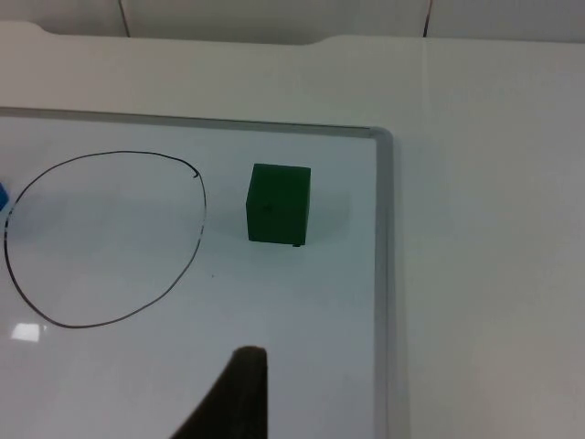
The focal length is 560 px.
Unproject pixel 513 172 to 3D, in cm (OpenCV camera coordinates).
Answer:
(21.7, -6.2, 55.0)

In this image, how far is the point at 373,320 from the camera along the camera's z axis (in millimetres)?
434

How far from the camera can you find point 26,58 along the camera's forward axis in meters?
0.693

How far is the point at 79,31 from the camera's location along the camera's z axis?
77.9 centimetres

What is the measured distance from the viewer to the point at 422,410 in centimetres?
38.9

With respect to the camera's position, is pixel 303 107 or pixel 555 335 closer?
pixel 555 335

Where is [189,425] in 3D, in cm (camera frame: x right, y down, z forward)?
(-1.6, 2.9, 8.6)

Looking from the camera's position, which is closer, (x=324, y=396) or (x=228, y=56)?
(x=324, y=396)

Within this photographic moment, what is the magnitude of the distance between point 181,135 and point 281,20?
25.1 cm

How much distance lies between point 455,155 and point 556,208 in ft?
0.353

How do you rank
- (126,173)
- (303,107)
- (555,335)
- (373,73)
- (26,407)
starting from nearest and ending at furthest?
(26,407) < (555,335) < (126,173) < (303,107) < (373,73)

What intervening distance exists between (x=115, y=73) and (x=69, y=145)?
0.454 feet

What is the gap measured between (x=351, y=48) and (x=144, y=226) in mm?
369

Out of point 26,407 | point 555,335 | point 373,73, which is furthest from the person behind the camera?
point 373,73

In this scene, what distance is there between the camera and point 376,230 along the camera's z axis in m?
0.497

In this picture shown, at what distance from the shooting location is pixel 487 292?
455mm

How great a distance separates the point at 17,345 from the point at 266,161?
0.905 ft

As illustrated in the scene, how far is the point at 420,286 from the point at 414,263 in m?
0.024

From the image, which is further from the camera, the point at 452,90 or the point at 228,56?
the point at 228,56

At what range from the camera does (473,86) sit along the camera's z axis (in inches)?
25.48

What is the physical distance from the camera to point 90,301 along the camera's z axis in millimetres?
449

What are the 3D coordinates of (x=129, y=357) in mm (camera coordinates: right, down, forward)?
(-120, 90, 415)

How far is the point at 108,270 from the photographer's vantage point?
0.470 m
